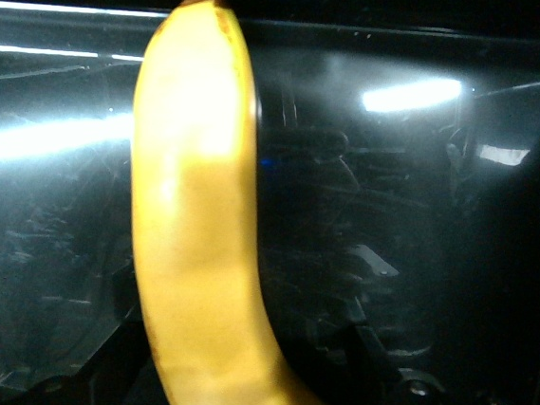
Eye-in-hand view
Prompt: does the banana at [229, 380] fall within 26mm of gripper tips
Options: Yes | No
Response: No

